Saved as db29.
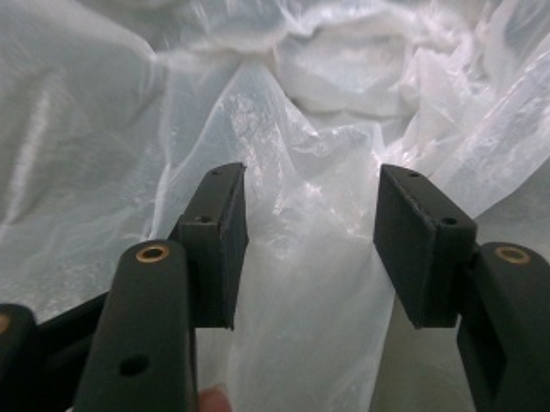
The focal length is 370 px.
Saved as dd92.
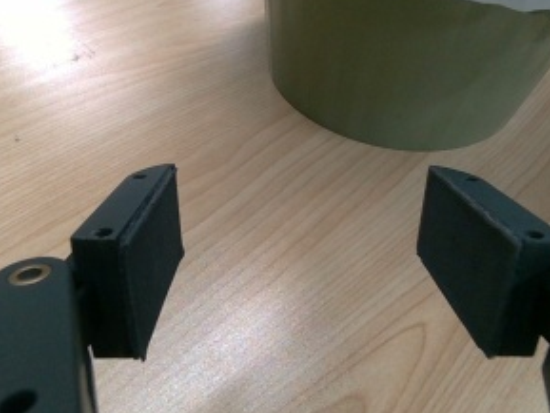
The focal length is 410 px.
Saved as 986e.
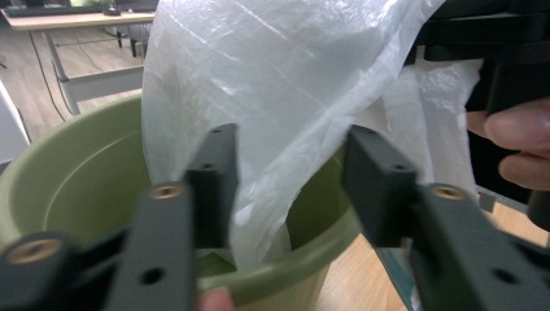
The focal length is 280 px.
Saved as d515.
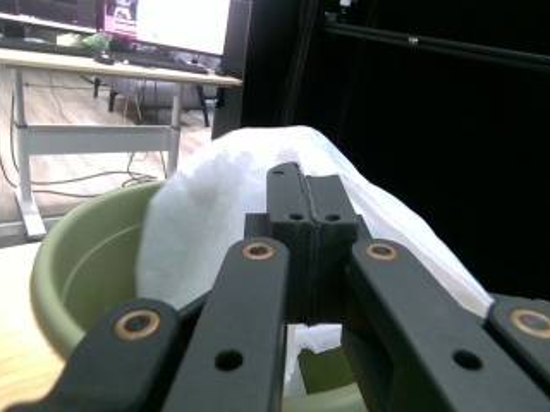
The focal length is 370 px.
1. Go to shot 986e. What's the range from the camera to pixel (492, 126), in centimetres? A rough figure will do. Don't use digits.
ten centimetres
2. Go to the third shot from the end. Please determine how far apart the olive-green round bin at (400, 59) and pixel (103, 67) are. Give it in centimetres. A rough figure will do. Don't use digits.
nineteen centimetres
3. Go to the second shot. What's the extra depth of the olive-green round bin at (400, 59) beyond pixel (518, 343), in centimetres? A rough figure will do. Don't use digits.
ten centimetres
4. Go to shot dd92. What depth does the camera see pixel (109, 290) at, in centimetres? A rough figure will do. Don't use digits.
eight centimetres
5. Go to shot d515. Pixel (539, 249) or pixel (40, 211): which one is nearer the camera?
pixel (539, 249)
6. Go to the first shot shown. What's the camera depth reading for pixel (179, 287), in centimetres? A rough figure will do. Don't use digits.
seven centimetres
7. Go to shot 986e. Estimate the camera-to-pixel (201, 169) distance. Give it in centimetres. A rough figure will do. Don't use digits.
eight centimetres
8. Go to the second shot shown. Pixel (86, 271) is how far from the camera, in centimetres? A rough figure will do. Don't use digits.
eight centimetres
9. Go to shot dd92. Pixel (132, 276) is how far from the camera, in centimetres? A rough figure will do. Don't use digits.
eight centimetres
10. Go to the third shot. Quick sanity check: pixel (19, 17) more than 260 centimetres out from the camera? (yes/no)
no
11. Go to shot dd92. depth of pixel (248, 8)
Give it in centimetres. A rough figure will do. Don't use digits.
thirty-two centimetres
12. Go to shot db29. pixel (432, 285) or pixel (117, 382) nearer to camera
pixel (117, 382)
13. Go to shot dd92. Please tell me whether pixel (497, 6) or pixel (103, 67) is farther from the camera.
pixel (103, 67)
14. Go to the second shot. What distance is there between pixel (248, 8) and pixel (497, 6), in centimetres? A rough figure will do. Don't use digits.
twenty centimetres
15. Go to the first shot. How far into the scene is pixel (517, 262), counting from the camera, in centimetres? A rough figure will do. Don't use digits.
seven centimetres
